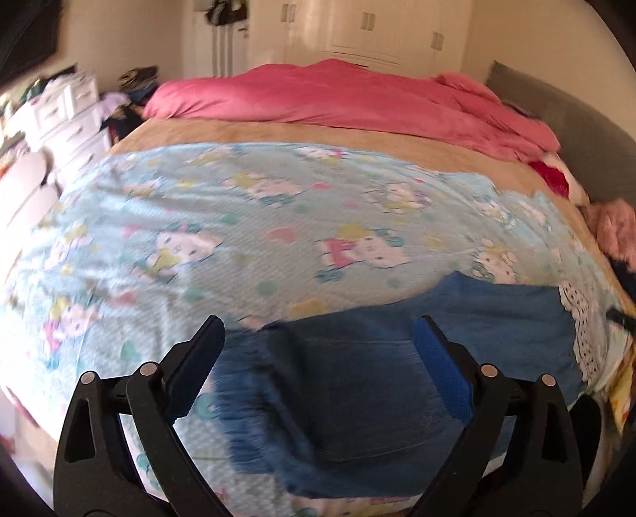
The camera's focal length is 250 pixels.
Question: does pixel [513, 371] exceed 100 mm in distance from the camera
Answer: yes

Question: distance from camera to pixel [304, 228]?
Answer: I'd say 325 mm.

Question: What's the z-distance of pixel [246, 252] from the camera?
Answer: I'd say 285 mm.

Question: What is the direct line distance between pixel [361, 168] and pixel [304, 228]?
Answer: Just about 218 mm.

